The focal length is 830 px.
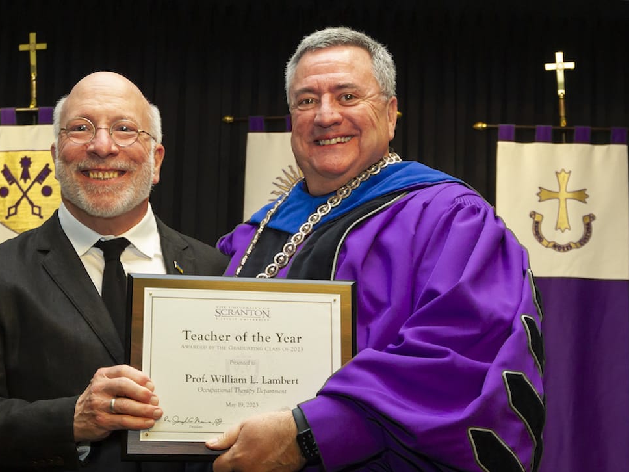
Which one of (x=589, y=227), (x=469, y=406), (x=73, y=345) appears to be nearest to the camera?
(x=469, y=406)

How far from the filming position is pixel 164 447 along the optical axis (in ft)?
5.46

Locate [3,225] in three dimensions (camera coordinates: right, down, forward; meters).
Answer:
(-1.87, -0.06, 4.91)

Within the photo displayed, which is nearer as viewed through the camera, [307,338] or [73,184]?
[307,338]

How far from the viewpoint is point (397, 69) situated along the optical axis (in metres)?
5.57

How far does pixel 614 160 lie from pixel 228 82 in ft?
8.21

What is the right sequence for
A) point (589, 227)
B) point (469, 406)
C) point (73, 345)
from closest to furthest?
point (469, 406)
point (73, 345)
point (589, 227)

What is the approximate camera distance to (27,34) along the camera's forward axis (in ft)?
17.6

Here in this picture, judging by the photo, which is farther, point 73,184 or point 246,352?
point 73,184

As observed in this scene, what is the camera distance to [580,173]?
5206mm

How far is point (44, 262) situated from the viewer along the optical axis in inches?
83.2

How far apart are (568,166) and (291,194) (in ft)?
10.8

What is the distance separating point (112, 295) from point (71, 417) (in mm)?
410

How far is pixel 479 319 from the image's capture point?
1725 millimetres

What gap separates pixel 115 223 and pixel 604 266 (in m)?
3.71

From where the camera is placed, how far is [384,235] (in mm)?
1954

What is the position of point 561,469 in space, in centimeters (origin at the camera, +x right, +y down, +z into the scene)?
(151, 143, 512)

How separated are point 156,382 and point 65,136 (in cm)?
88

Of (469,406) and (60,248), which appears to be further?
(60,248)

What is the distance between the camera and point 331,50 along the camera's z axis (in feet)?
7.07

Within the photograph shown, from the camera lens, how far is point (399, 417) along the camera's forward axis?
1.63 m

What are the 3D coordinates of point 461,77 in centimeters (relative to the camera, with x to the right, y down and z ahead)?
(97, -105, 553)

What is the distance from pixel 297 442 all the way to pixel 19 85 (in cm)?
435
